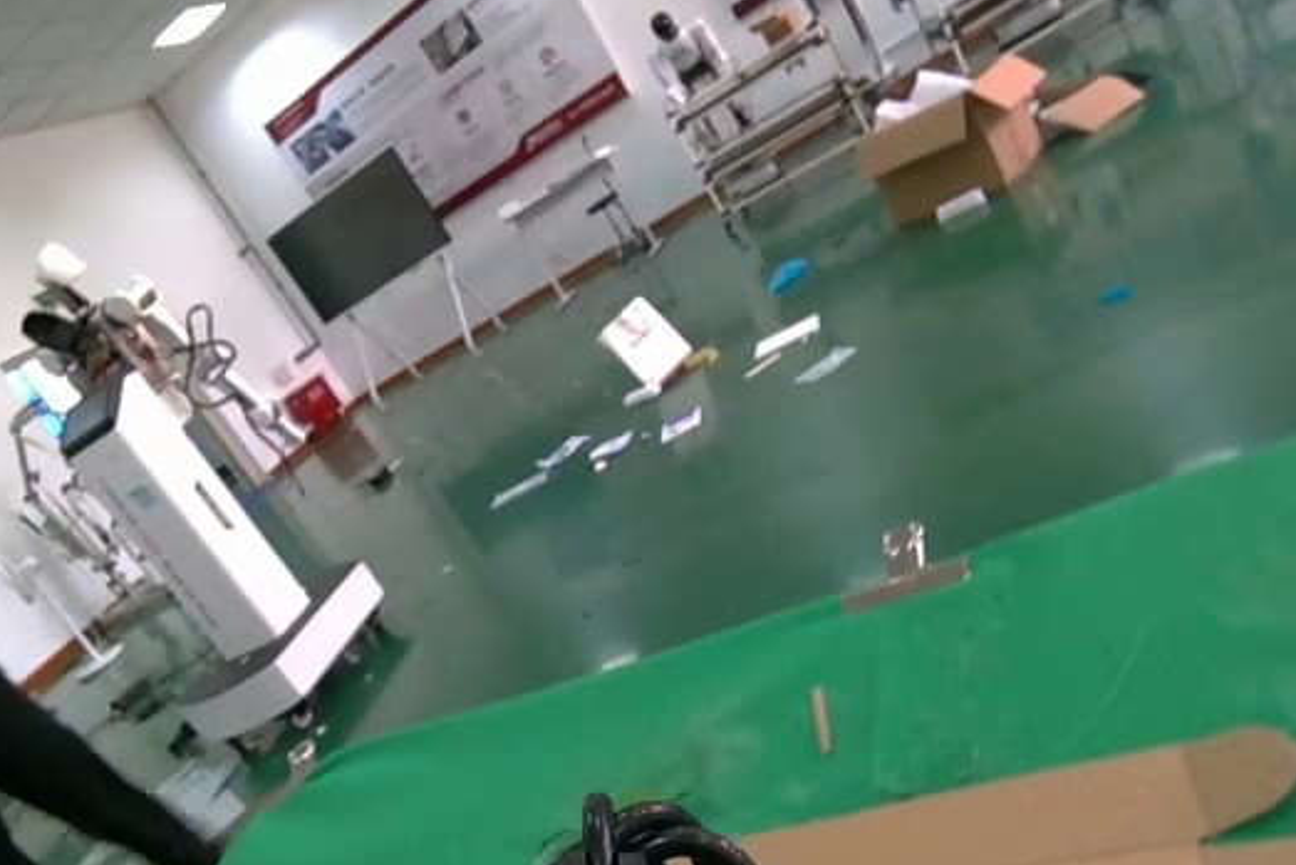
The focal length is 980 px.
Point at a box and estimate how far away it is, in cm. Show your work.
Pixel: (975, 142)
Edges: (941, 102), (991, 190)
Span in pixels = √((991 − 941)² + (190 − 102)²) = 101 px
Real span ≈ 39.2 cm
Distance = focal length × real span ÷ span in pixels = 980 × 39.2 ÷ 101 = 380.4 cm
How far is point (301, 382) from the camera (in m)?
8.263
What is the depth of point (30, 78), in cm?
663.6
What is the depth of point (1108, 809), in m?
0.365
